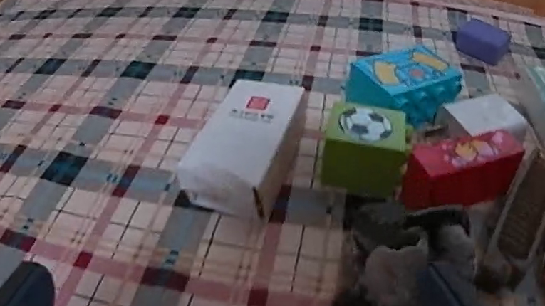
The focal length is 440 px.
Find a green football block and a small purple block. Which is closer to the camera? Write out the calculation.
Green football block: pixel (365, 141), depth ≈ 19.5 cm
Small purple block: pixel (484, 41), depth ≈ 29.7 cm
Depths: 19.5 < 29.7
Answer: green football block
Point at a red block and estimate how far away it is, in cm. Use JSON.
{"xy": [464, 170], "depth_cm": 17.8}
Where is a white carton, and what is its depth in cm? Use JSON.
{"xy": [235, 166], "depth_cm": 19.5}
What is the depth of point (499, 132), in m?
0.193
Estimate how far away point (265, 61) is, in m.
0.314
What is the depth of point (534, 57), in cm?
31.1
